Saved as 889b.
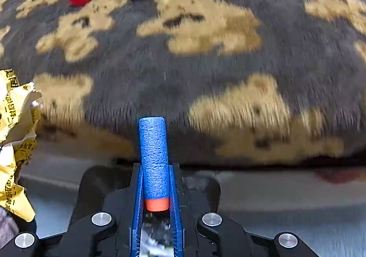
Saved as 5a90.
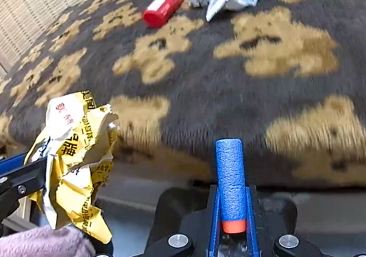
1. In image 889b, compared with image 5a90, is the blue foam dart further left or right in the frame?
Left.
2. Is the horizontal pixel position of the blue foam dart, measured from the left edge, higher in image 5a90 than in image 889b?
Yes.
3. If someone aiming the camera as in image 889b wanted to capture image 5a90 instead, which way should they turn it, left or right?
Left.
